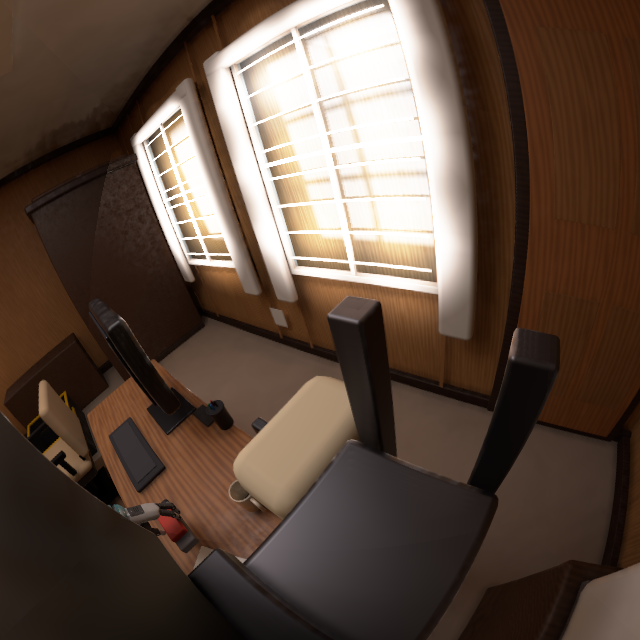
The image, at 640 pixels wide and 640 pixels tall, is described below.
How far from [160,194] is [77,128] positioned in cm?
134.3

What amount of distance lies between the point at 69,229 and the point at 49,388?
4.934 feet

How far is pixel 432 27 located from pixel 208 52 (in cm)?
150.2

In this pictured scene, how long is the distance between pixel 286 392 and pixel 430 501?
203.6 cm

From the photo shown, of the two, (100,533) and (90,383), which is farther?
(90,383)

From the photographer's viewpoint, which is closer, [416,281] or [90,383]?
[416,281]

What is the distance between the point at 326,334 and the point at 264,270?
0.697 meters

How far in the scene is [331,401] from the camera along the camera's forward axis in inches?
18.43

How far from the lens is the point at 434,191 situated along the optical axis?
993mm

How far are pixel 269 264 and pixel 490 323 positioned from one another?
1382 mm

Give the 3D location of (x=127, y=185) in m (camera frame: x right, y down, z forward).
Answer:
(-1.889, -1.320, 2.241)

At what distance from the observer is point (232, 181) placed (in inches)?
73.74

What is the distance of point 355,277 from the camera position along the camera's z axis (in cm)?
160.2

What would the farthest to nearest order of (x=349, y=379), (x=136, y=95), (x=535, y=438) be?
(x=136, y=95)
(x=535, y=438)
(x=349, y=379)

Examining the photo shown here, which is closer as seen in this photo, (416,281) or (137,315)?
(416,281)

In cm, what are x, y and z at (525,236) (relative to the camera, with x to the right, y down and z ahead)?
(82.0, -33.3, 94.0)

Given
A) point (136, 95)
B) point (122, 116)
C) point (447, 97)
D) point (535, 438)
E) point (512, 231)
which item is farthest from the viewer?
point (122, 116)

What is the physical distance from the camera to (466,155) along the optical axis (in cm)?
83.2

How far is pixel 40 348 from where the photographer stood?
2344 millimetres

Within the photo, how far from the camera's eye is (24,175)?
1.772 metres

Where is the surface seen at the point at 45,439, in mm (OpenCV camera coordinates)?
(-3004, 1308, 2017)

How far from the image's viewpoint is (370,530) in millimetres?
189

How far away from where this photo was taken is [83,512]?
0.102 m
